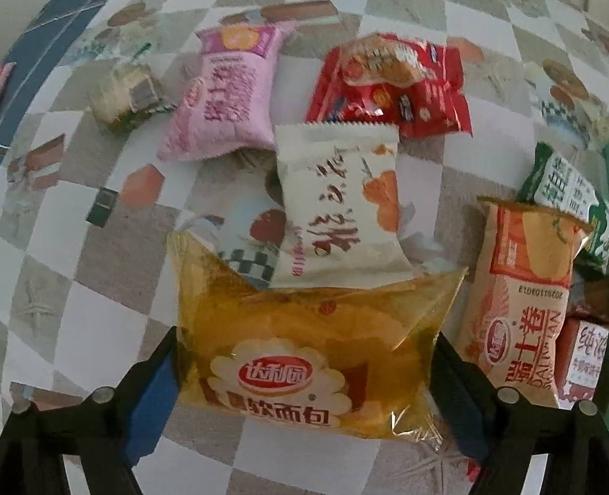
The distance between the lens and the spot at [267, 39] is 0.154 m.
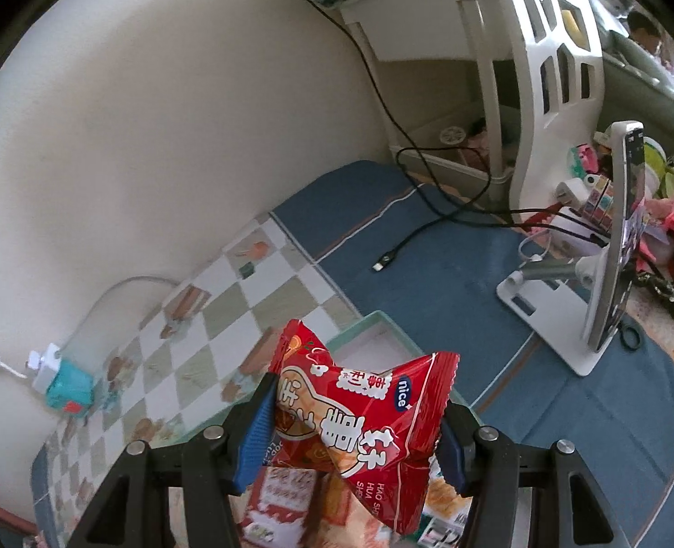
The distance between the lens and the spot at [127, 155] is 0.277 m.
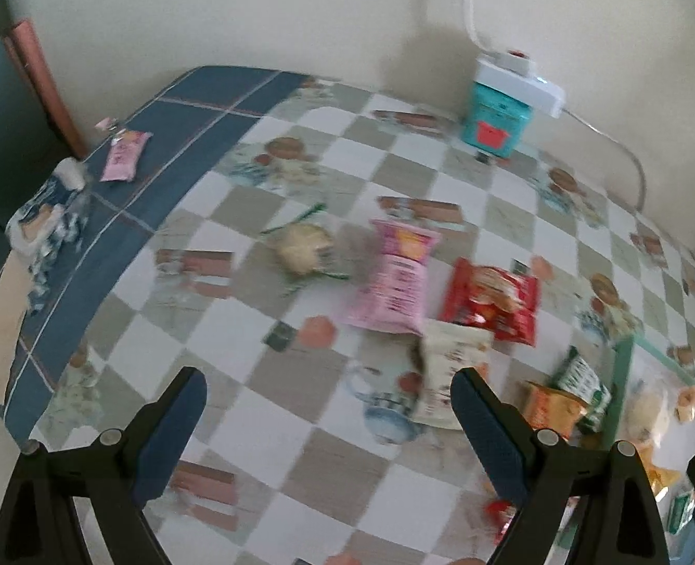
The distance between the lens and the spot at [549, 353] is 0.258 m.
